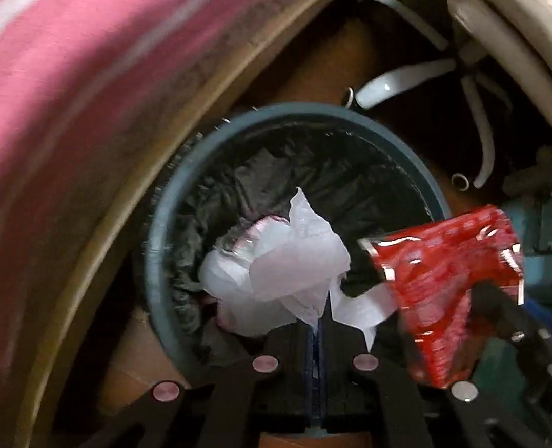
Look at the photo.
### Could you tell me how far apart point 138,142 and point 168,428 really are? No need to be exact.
21 cm

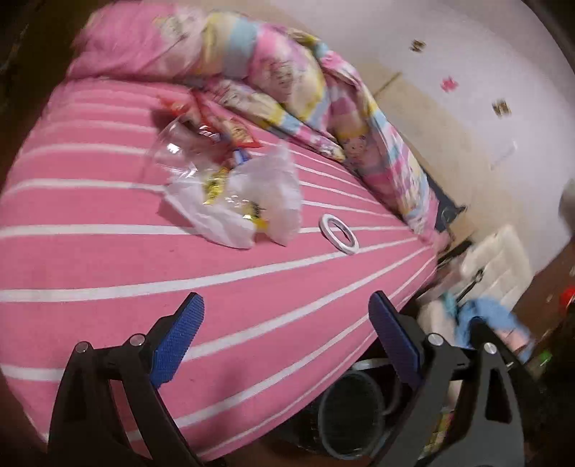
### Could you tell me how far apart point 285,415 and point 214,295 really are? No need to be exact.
20 cm

